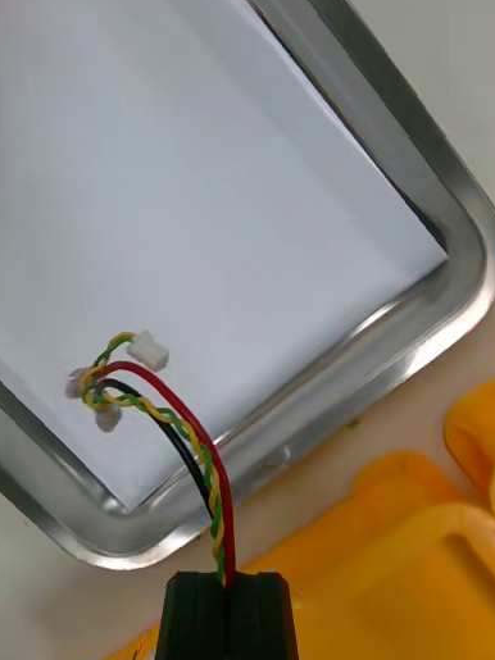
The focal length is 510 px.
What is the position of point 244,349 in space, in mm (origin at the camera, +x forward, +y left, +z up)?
(257, 2, -10)

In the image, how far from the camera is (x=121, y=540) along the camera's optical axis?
25.4cm

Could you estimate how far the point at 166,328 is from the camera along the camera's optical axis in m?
0.25

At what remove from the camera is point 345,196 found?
24.1cm

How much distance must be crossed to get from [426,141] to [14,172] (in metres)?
0.18

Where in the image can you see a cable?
(218, 497)

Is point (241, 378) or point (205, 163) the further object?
point (241, 378)

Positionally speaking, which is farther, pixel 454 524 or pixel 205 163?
pixel 205 163

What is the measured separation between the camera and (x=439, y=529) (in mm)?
212

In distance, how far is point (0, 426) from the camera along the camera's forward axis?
250 millimetres

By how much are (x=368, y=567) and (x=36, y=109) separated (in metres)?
0.25

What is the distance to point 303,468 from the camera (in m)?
0.28

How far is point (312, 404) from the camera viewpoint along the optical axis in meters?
0.24

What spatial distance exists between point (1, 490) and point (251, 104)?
0.716 ft

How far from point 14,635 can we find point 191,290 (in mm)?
245

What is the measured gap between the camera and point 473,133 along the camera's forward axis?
240 millimetres

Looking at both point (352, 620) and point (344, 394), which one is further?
point (352, 620)

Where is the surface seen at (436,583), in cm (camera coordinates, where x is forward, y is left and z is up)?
(29.4, -11.0, -14.8)
